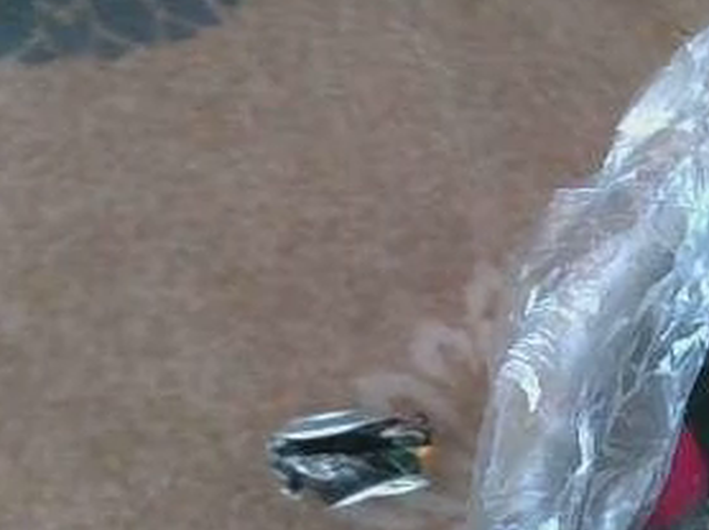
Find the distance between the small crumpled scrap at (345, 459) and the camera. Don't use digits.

Forty-six centimetres.

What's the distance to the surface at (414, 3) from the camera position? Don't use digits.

Sixty-nine centimetres.

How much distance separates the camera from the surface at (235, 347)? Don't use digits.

Fifty-four centimetres.

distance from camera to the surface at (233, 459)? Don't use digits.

Fifty-one centimetres.

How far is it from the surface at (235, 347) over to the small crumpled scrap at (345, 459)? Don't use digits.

Eleven centimetres.

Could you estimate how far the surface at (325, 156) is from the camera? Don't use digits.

Sixty-one centimetres.

